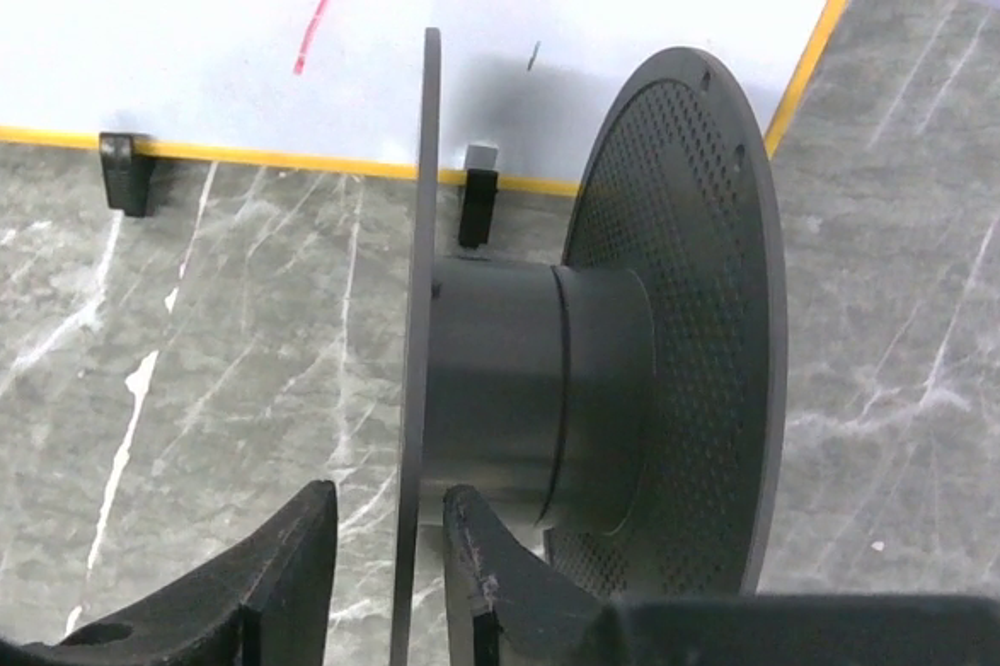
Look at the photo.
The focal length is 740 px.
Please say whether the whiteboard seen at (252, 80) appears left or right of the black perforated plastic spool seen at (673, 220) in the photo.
left
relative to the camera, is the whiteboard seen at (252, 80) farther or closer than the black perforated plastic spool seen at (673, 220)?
farther
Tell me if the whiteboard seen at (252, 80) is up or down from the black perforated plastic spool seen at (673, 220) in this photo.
up
